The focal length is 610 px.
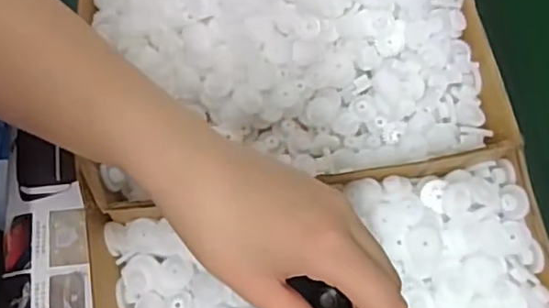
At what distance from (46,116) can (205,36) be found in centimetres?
12.3

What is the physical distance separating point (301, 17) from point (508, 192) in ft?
0.567

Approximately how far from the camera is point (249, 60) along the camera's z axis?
414mm

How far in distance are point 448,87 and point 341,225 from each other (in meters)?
0.169

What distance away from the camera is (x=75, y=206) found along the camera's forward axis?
1.343ft

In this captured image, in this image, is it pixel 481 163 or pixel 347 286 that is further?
pixel 481 163

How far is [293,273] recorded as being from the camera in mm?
291

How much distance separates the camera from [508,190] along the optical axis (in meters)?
0.389

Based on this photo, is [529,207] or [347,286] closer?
[347,286]

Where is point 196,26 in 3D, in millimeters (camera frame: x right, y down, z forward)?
(-54, -89, 412)

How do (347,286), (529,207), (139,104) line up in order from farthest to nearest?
1. (529,207)
2. (139,104)
3. (347,286)

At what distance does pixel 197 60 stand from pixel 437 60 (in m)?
0.162

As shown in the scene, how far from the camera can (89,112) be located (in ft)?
1.100

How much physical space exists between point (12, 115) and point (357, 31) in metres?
0.230

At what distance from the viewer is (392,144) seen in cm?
41.4

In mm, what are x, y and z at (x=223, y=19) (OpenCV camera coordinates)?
(-35, -93, 411)

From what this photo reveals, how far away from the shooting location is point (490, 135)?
1.309 ft

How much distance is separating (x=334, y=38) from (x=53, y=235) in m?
0.230

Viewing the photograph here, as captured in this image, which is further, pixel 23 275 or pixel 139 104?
pixel 23 275

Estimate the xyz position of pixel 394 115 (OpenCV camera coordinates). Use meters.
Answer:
(0.081, -0.026, 0.413)

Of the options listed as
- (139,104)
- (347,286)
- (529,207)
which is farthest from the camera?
(529,207)

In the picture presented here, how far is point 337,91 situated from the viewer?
42.6cm

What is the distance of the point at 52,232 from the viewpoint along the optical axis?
1.317 ft
